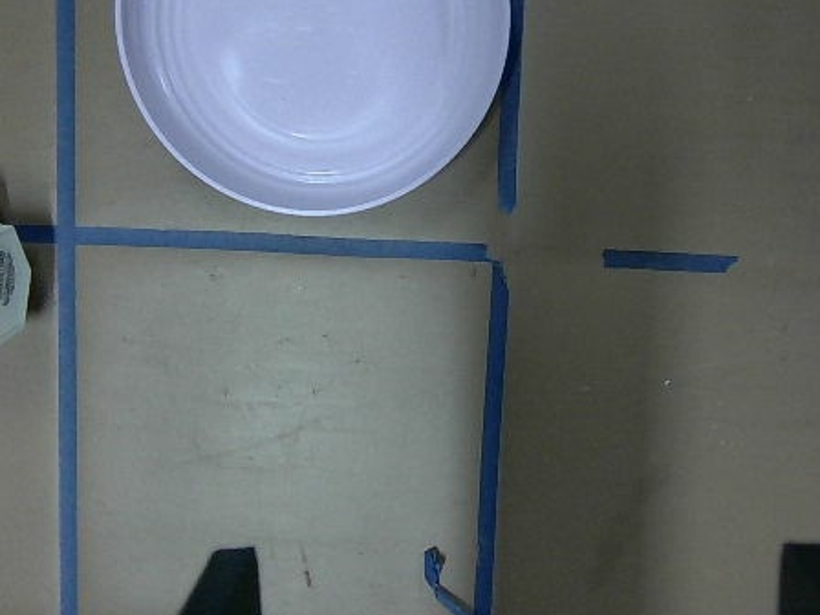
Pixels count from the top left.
Does the end effector need a leftward or rightward shift to align with the plate at [313, 0]? -> left
how much further forward from the fingertips to the plate at [313, 0] -> 30.4 cm
in gripper frame, up/down to the plate at [313, 0]? -> up by 15.8 cm
